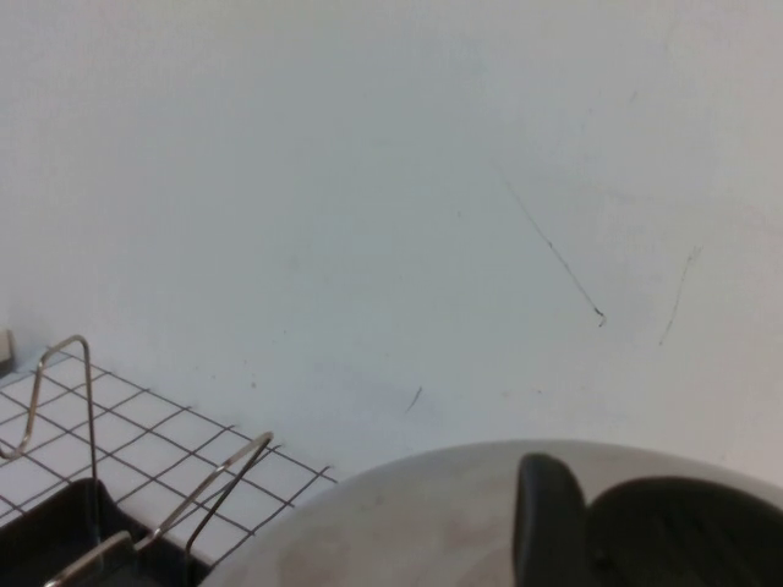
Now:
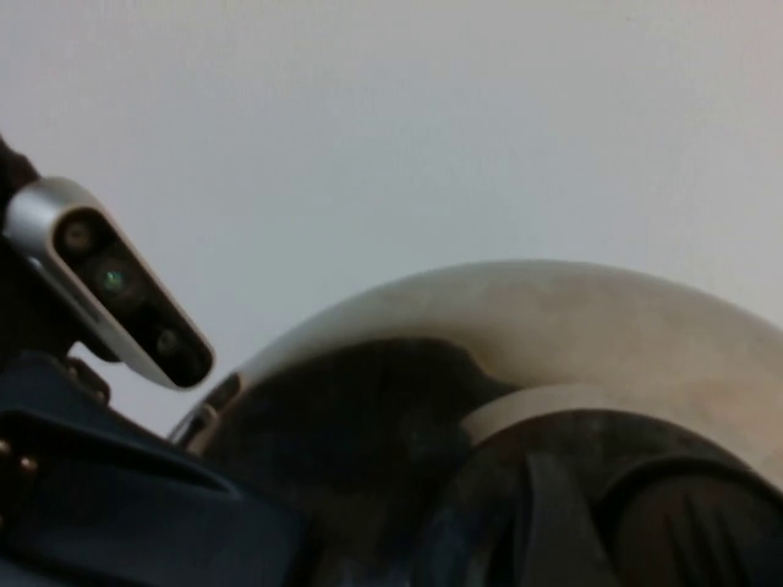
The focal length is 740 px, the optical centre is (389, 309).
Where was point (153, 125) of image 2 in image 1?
out of view
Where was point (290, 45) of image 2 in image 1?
out of view
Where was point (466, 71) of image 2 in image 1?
out of view
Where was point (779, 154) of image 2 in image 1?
out of view
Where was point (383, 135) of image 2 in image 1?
out of view
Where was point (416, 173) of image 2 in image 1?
out of view
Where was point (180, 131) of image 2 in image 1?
out of view
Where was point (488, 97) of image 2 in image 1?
out of view
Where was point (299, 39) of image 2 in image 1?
out of view
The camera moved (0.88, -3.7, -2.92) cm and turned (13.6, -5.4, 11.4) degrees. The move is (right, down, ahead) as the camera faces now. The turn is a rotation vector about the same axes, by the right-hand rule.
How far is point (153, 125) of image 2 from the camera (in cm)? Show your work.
Same point in image 1: out of view, so can't triangulate
Depth ≈ 57.9 cm
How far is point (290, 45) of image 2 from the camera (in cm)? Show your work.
Same point in image 1: out of view, so can't triangulate
Depth ≈ 50.2 cm
